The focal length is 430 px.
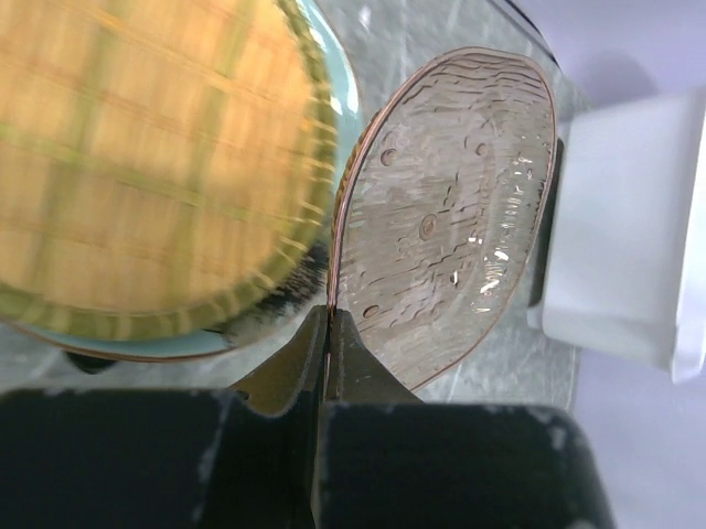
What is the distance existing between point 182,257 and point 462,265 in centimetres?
12.9

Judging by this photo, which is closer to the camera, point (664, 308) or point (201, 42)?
point (201, 42)

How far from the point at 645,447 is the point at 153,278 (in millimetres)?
858

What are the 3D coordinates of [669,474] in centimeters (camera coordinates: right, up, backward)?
(52.6, -34.4, -70.8)

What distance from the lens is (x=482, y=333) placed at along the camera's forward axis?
0.228 meters

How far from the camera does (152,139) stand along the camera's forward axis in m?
0.176

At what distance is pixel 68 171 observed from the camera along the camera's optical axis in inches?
6.12

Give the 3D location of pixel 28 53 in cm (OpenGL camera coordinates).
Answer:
(-11.0, 7.3, -14.5)

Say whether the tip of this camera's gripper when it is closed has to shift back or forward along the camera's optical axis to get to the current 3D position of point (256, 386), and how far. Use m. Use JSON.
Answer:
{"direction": "back", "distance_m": 0.069}

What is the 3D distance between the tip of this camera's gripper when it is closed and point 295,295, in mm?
76

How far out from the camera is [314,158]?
21.7cm

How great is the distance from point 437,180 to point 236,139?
3.65 inches

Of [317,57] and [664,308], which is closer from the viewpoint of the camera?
[317,57]

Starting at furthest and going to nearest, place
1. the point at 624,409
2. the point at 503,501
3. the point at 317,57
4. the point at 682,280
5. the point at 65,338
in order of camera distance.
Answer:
the point at 624,409 → the point at 682,280 → the point at 317,57 → the point at 65,338 → the point at 503,501

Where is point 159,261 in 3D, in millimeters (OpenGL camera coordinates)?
(-78, 2, -175)

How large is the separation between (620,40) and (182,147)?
600 mm

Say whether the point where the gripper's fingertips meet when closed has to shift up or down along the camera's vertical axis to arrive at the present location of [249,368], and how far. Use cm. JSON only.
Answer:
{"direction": "down", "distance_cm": 4.9}

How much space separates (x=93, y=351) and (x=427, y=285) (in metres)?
0.140

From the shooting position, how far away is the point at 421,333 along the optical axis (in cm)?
20.0

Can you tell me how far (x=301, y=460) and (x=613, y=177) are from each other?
0.572 m

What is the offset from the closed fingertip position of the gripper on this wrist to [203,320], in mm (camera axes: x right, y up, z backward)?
(-56, -4, -30)

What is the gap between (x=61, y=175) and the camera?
0.154m

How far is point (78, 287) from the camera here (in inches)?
6.07

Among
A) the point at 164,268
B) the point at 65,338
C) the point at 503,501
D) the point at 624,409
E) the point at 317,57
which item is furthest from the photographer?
the point at 624,409

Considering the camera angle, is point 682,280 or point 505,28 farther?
point 505,28

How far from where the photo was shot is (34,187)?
148 mm

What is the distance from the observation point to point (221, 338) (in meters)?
0.196
